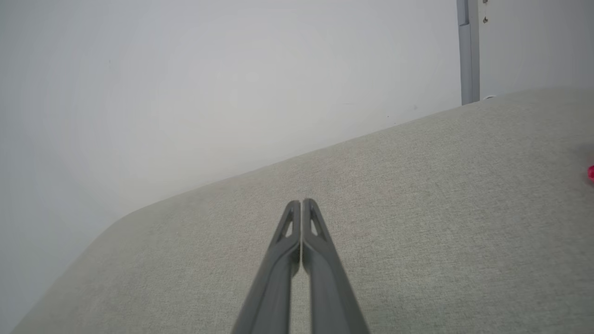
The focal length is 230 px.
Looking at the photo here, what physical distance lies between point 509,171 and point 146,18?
659 millimetres

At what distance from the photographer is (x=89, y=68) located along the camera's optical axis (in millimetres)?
515

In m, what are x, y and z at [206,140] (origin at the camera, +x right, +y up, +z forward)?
(-0.247, 0.067, 0.626)

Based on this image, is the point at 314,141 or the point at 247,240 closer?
the point at 247,240

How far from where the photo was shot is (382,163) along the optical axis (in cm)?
32.0

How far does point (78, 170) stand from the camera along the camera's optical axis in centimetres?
67.6

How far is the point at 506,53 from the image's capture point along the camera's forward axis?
1.564ft

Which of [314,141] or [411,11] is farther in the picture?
[314,141]

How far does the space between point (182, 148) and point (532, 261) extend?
69.8 centimetres

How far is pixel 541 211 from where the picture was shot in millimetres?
187

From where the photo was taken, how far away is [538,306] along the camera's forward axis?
14.2 cm

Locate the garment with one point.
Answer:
(591, 172)

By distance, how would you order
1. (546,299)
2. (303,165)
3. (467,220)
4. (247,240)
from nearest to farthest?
(546,299)
(467,220)
(247,240)
(303,165)

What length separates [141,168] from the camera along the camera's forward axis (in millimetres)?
671

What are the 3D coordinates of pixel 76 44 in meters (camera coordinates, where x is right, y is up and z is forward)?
(-0.483, 0.265, 0.479)

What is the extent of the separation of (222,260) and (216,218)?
0.325 ft

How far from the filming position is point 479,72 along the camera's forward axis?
0.504 m

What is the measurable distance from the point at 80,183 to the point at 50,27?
0.442m
